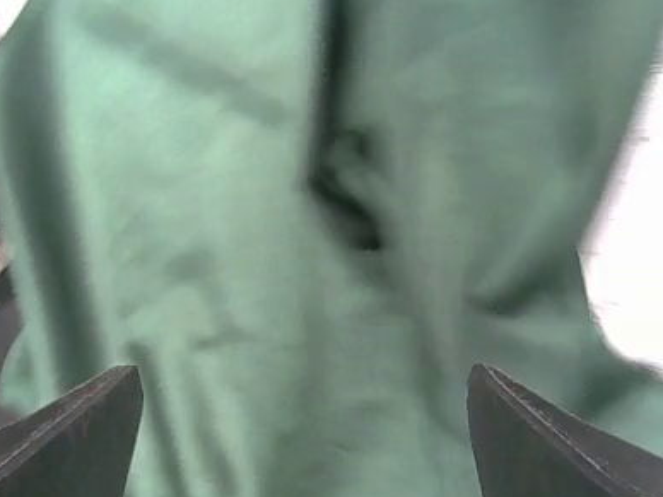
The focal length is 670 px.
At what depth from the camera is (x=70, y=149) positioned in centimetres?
32.8

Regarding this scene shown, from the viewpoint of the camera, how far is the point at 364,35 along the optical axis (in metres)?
0.254

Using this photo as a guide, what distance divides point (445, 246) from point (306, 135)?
71 millimetres

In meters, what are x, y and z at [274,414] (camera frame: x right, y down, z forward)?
(-0.024, 0.070, 0.280)

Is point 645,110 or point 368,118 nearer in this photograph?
point 645,110

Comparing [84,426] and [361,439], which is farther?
[361,439]

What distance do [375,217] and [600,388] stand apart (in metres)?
0.099

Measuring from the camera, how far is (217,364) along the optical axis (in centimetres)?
29.2

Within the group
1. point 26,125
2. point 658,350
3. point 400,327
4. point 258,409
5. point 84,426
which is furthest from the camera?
point 26,125

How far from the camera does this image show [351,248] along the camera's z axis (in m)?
0.260

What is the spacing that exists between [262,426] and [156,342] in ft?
0.216

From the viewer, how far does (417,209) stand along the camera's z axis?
0.247 meters

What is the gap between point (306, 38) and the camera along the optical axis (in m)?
0.265

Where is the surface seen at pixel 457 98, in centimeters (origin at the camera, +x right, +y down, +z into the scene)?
(4.3, -5.2, 23.9)

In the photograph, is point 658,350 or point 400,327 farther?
point 400,327

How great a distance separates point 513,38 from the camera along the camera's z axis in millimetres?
230

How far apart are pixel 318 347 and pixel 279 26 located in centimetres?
12.8

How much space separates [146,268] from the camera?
1.011ft

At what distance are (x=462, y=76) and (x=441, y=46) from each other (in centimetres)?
1.3

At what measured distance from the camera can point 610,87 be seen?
0.710 ft

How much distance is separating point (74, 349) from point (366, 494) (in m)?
0.168

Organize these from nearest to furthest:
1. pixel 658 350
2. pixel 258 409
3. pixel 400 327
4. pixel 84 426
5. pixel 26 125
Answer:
pixel 84 426 < pixel 658 350 < pixel 400 327 < pixel 258 409 < pixel 26 125

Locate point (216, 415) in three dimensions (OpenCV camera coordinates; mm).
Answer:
(-52, 75, 294)
